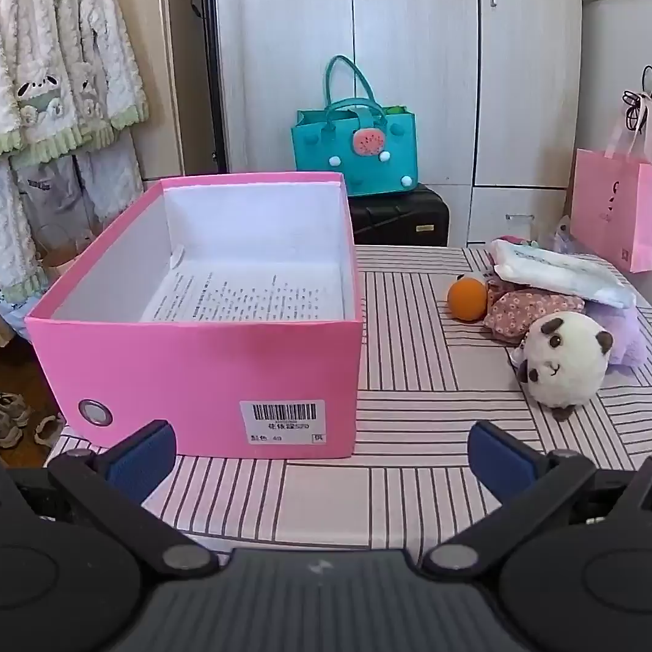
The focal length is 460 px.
Width-wise, the orange ball at [468, 293] comes in at 3.8 cm.
Depth-wise, of the white panda plush and the pink box, the nearer is the pink box.
